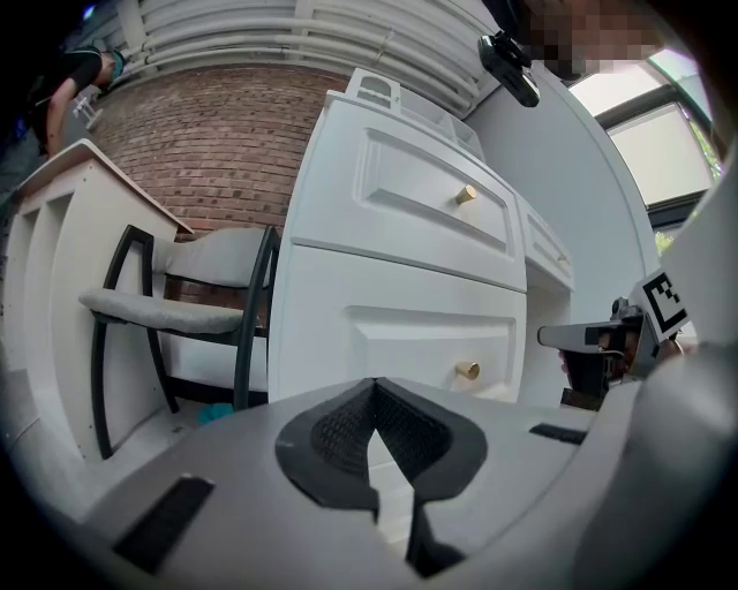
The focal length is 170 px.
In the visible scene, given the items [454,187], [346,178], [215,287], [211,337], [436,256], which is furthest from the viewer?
[215,287]

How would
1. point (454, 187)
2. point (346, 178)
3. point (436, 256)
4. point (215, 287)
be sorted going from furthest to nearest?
point (215, 287), point (454, 187), point (436, 256), point (346, 178)

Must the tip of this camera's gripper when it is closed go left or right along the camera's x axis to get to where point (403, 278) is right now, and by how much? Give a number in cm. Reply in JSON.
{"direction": "right", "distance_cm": 2.5}

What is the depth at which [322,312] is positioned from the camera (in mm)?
139

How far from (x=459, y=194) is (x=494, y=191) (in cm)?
12.7

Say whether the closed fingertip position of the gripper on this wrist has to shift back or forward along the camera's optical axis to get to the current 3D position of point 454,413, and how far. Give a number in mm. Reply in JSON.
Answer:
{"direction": "back", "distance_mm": 48}

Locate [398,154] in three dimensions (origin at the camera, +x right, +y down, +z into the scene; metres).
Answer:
(0.036, -0.171, 0.180)

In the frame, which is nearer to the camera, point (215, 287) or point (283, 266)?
point (283, 266)

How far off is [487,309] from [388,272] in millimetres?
158

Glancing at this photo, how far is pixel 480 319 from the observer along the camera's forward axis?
0.685 ft

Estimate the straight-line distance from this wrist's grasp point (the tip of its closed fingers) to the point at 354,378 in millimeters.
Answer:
46

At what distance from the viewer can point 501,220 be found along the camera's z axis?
248 millimetres

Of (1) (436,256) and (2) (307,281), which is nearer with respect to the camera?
(2) (307,281)

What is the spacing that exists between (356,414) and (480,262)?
23.1 centimetres

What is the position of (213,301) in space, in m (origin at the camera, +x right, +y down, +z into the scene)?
(-0.656, 0.036, 0.590)

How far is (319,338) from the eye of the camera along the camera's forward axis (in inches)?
5.40

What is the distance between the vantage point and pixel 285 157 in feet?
2.481

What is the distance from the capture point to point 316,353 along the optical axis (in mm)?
135

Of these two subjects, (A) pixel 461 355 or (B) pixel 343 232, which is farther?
(A) pixel 461 355

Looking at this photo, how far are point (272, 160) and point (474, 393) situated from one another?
120.5 cm

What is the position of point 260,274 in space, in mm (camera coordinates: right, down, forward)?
(-205, -34, 295)

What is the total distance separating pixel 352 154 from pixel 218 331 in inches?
12.28

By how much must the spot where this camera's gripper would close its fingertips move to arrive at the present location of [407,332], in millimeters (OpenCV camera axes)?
(30, -14, 58)

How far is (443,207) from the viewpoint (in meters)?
0.195

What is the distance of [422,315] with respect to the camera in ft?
0.572

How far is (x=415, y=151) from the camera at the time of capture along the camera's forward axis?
0.191 m

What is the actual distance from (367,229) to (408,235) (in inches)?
1.81
